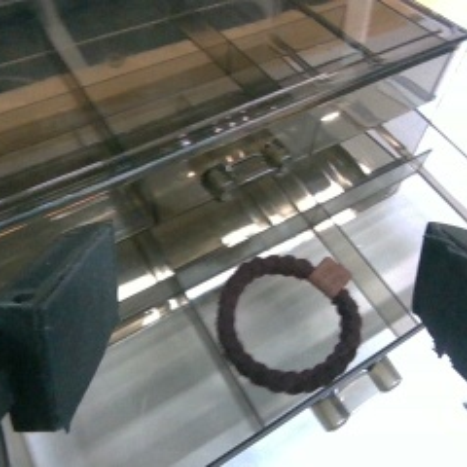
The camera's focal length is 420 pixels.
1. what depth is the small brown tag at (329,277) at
about 18 cm
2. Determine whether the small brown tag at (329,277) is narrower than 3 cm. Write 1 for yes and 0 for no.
1
